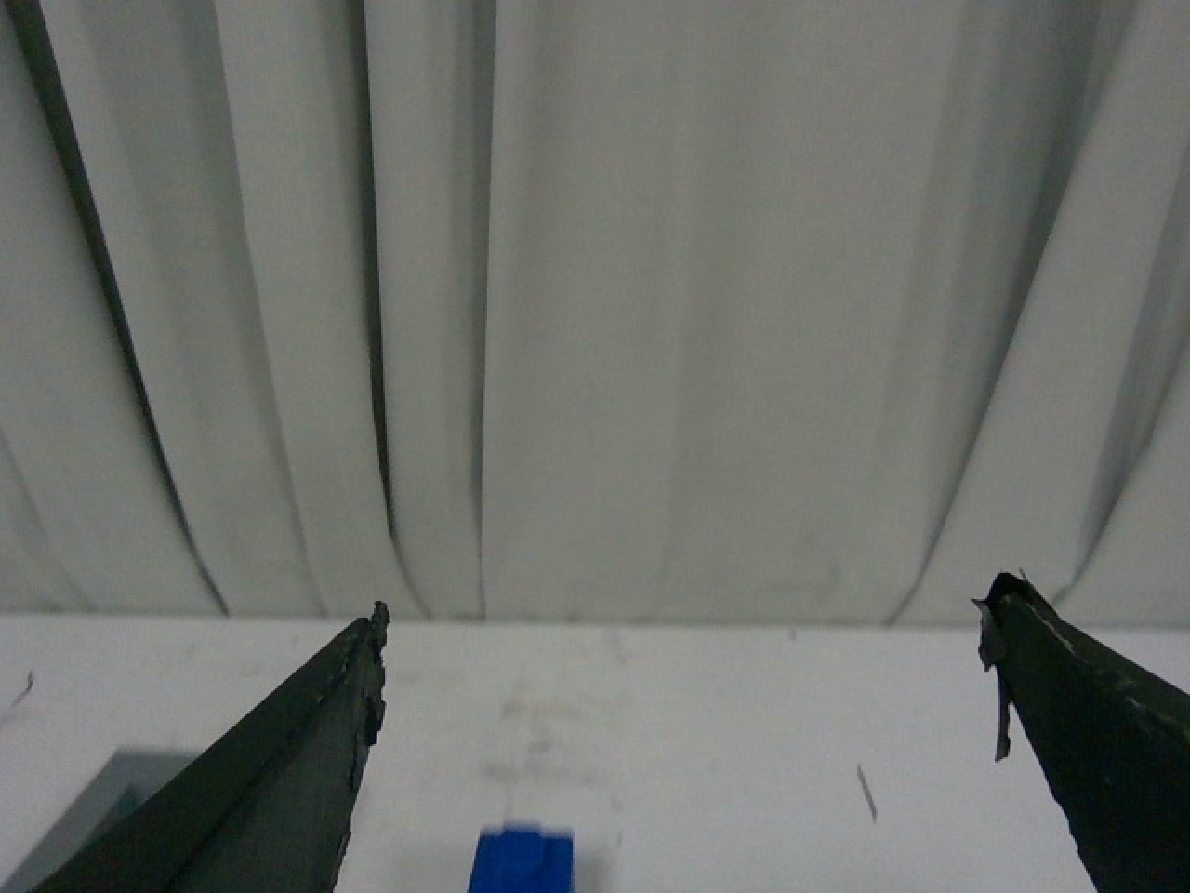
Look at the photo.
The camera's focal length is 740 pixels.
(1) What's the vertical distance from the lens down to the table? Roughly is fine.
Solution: 38 centimetres
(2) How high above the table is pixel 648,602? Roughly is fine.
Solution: 3 centimetres
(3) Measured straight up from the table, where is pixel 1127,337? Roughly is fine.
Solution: 26 centimetres
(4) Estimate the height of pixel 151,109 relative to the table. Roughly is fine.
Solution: 38 centimetres
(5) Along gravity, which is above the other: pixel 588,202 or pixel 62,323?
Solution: Pixel 588,202
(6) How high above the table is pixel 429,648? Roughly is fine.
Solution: 0 centimetres
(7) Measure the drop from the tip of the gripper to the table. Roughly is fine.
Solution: 32 centimetres
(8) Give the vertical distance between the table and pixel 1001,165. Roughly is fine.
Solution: 36 centimetres
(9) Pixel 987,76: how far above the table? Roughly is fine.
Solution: 41 centimetres
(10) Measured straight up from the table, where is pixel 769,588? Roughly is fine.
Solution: 5 centimetres
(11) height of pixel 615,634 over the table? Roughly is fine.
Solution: 0 centimetres
